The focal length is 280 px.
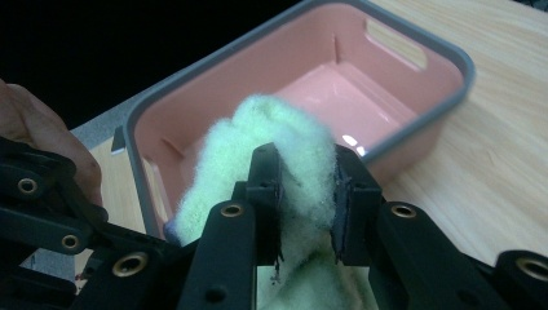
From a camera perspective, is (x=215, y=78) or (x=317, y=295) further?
(x=215, y=78)

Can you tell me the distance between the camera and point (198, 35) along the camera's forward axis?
0.883 m

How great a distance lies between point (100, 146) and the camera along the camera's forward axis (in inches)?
15.87

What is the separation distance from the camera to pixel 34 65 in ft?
3.122

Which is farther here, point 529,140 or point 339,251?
point 529,140

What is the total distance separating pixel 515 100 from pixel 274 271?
312 millimetres

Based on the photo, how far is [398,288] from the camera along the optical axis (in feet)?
0.190

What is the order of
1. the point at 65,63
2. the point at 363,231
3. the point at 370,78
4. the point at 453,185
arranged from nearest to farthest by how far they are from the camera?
the point at 363,231
the point at 453,185
the point at 370,78
the point at 65,63

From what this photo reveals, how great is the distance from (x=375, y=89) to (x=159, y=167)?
24.8cm

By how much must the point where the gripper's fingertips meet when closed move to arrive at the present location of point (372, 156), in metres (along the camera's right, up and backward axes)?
(0.057, 0.005, -0.073)

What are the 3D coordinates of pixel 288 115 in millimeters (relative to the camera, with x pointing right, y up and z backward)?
(5, 13, -97)

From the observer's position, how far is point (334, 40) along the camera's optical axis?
0.334 meters

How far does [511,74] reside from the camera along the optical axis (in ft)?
0.937

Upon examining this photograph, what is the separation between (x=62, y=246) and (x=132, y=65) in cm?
102.9

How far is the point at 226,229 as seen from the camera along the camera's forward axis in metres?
0.062

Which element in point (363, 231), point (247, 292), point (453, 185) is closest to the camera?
point (247, 292)

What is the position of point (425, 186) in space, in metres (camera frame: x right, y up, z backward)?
(0.136, -0.029, -0.249)

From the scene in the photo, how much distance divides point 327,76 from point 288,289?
1.008ft

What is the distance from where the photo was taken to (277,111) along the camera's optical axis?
97 millimetres

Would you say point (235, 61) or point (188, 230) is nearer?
point (188, 230)

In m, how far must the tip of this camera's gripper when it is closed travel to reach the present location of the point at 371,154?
0.090

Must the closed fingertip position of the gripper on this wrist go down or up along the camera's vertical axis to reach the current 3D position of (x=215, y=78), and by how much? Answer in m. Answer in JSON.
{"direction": "up", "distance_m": 0.091}

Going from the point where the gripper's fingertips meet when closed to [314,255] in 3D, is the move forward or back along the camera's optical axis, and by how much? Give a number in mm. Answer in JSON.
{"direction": "back", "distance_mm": 27}

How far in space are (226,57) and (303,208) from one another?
0.254m

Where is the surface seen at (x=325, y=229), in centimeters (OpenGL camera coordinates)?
(1.6, -2.3, -8.6)

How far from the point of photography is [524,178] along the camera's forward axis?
0.757 ft

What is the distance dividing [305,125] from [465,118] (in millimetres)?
252
